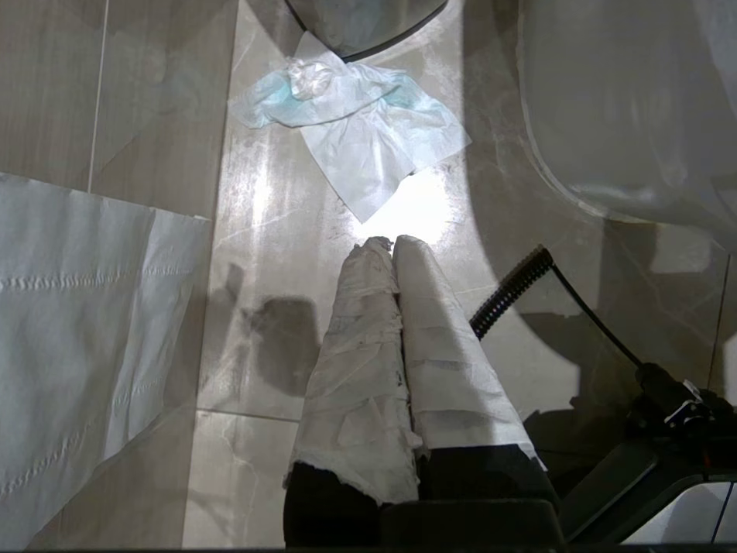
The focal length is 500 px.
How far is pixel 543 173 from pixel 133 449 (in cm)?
53.0

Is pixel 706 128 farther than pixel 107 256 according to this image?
Yes

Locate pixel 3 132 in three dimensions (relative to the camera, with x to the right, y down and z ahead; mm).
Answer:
(-180, -71, 235)

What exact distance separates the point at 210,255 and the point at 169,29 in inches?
9.98

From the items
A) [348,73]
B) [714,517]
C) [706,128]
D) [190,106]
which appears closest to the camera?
[706,128]

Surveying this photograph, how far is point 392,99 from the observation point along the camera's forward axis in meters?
0.584

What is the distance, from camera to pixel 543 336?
0.611 metres

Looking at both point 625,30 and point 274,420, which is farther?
point 274,420

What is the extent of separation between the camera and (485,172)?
602 millimetres

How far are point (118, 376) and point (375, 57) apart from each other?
20.11 inches

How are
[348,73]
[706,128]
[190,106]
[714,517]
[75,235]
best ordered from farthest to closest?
[348,73] > [190,106] > [714,517] > [706,128] > [75,235]

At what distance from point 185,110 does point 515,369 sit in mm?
465

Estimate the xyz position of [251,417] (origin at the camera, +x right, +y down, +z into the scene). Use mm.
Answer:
(-141, 170, 592)

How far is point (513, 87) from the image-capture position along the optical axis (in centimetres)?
60.3

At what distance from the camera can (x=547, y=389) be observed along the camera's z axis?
2.014 feet

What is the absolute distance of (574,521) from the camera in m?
0.400

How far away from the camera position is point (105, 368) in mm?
163

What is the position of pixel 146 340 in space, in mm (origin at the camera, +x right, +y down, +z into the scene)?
(-90, 26, 197)

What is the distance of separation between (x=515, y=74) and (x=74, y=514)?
0.620 metres

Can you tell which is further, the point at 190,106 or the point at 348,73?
the point at 348,73

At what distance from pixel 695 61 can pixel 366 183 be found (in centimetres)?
35.0

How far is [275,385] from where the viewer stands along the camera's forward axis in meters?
0.589

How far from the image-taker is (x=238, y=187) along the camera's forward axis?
0.586m
